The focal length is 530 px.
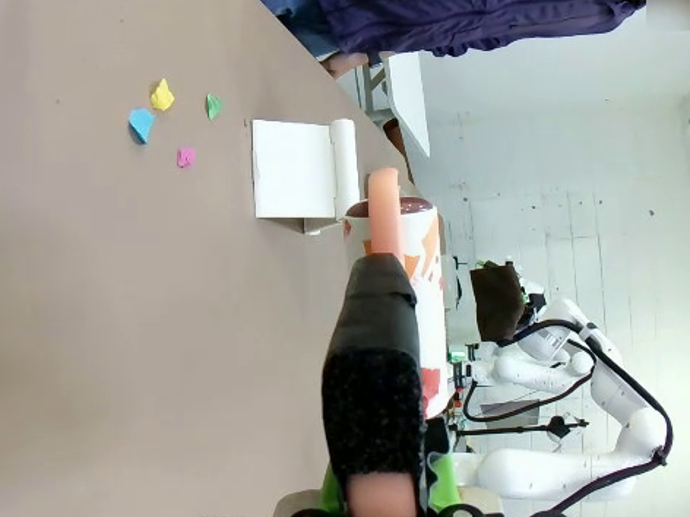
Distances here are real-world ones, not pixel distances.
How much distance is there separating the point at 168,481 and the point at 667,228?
163.49 inches

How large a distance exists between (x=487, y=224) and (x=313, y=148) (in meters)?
3.719

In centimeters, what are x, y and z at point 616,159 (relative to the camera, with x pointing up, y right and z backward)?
(78.7, 209.7, -371.1)

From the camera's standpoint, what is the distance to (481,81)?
3636 mm

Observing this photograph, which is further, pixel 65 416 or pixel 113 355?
pixel 113 355

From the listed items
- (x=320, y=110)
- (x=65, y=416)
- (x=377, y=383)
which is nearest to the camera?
(x=377, y=383)

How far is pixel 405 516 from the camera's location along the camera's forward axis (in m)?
0.094

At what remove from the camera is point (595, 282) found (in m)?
3.759

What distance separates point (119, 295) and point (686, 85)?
13.672 ft

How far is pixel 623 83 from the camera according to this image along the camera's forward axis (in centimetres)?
339.8

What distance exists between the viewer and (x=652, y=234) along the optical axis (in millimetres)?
3598

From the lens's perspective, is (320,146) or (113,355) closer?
(113,355)

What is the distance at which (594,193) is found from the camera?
377.5 centimetres

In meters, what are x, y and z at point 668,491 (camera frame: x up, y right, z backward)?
(-1.848, 2.624, -3.430)

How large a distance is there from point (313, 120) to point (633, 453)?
0.951m

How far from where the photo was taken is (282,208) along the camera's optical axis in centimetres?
52.8

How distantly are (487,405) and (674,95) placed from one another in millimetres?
2807

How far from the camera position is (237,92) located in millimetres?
503

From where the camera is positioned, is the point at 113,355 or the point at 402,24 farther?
the point at 402,24

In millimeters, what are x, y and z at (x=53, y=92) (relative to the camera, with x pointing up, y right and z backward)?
(101, -173, -274)

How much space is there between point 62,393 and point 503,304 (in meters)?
0.979

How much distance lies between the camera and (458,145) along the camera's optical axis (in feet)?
13.652

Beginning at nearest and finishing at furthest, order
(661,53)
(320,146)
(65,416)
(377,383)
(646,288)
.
(377,383) → (65,416) → (320,146) → (661,53) → (646,288)
